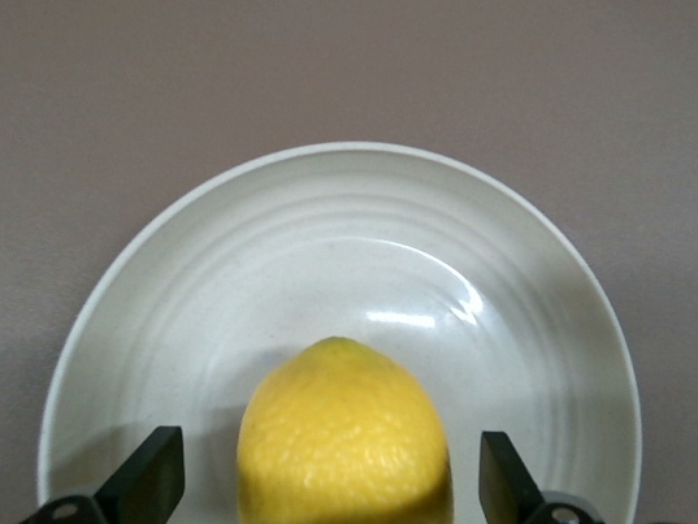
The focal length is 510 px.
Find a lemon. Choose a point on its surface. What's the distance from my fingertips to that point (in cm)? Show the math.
Where the fingertips would meet: at (332, 454), depth: about 16.4 cm
Lemon: at (343, 454), depth: about 11.9 cm
Ahead = object depth - fingertip depth = 11.9 - 16.4 = -4.5 cm
Right of the fingertips: about 0.6 cm
Down from the fingertips: about -1.7 cm
Distance = sqrt(ahead^2 + right^2 + down^2) = sqrt((-4.5)^2 + 0.6^2 + (-1.7)^2) = 4.8 cm
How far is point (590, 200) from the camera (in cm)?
21.9
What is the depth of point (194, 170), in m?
0.18
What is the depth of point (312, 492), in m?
0.12
